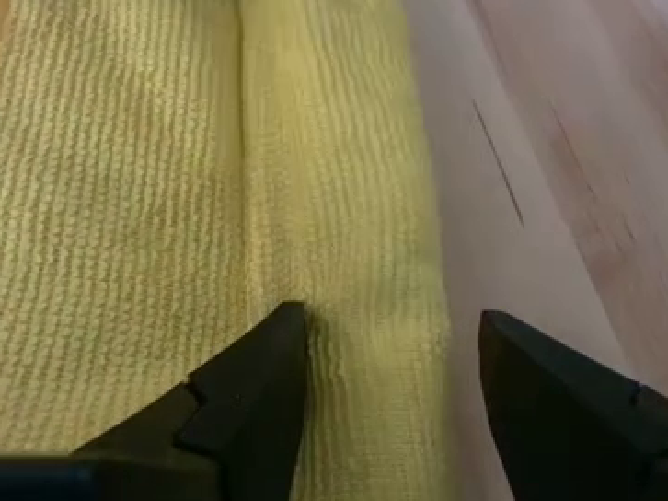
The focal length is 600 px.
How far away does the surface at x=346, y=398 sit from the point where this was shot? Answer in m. about 0.104 m
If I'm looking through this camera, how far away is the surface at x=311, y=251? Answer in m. about 0.114 m
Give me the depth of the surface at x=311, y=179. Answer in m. about 0.117 m
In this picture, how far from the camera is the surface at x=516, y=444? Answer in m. about 0.087 m
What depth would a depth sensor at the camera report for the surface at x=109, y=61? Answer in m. about 0.126 m
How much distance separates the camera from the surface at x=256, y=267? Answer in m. about 0.120 m
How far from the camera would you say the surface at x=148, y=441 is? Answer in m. about 0.061 m
